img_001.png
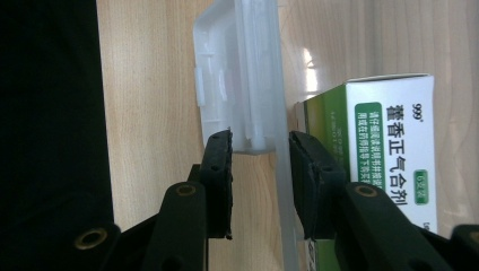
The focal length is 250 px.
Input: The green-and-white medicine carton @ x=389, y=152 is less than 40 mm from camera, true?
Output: no
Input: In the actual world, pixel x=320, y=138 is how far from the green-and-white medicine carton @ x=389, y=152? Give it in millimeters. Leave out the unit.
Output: 27
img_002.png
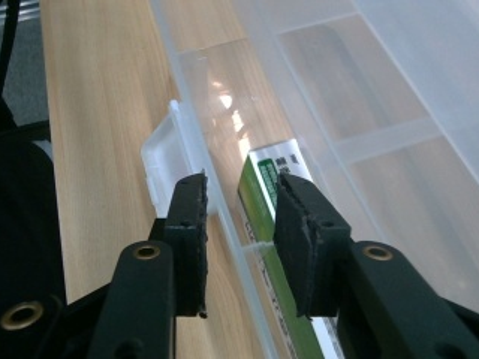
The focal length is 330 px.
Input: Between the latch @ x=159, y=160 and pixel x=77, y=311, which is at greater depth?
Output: latch @ x=159, y=160
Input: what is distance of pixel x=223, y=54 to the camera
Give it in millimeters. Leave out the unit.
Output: 323
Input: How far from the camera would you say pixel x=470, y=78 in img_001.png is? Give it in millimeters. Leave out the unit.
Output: 169
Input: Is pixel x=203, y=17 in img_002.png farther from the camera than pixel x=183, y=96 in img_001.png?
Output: yes
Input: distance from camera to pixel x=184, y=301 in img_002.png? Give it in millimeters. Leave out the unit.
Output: 82
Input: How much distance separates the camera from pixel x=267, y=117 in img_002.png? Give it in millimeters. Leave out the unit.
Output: 299
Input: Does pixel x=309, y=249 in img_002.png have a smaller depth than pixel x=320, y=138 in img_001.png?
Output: yes
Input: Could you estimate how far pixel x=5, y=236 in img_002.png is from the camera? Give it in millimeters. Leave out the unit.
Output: 283
